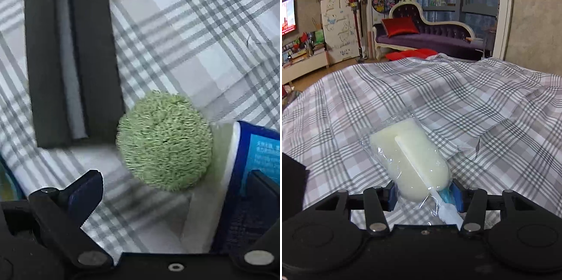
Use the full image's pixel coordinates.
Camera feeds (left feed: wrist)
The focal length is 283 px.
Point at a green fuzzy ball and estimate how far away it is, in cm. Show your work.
Pixel: (163, 140)
Edge pixels: (133, 106), (199, 181)
Apparent size = sqrt((199 - 133)^2 + (181 - 106)^2) = 100 px
Actual size: about 6.1 cm
Depth = focal length * actual size / apparent size = 283 * 6.1 / 100 = 17.3 cm
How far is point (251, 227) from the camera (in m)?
0.153
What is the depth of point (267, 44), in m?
0.239
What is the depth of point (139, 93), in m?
0.207
